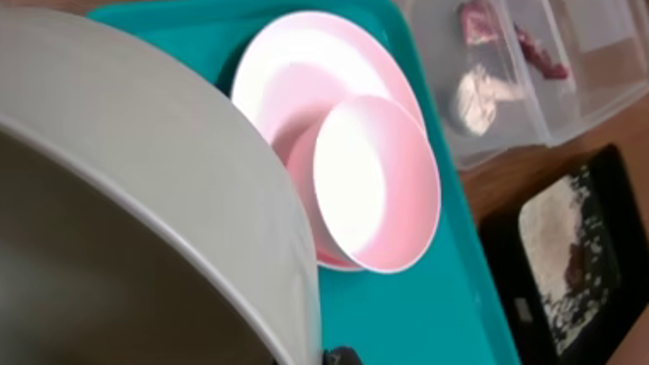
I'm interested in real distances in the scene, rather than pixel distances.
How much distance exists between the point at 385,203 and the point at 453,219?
0.304 feet

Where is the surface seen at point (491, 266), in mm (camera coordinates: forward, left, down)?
(516, -155, 78)

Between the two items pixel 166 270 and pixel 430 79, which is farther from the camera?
pixel 430 79

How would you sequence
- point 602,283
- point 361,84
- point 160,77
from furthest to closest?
point 602,283 → point 361,84 → point 160,77

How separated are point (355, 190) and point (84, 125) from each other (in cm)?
34.9

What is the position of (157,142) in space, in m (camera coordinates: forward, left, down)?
(0.071, 0.021, -0.005)

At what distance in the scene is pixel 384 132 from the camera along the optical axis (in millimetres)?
407

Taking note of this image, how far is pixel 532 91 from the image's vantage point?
16.16 inches

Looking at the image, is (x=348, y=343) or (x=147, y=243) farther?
(x=348, y=343)

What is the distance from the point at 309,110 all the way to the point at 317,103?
0.010 meters

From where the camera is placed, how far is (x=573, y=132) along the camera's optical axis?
0.453 meters

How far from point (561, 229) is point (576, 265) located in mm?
42

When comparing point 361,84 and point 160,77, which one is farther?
point 361,84

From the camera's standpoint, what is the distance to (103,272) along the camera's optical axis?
0.131 meters

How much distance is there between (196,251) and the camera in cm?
6.3

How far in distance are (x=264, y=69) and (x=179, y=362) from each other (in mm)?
263

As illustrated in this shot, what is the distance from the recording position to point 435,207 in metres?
0.399

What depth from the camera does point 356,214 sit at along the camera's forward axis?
1.333 ft

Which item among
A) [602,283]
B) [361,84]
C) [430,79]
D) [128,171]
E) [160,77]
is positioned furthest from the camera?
[602,283]

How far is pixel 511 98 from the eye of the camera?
0.423 meters

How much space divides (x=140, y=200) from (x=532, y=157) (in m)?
0.597

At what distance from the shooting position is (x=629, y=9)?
62.0cm

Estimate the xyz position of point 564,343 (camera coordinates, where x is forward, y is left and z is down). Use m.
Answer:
(0.578, -0.250, 0.167)
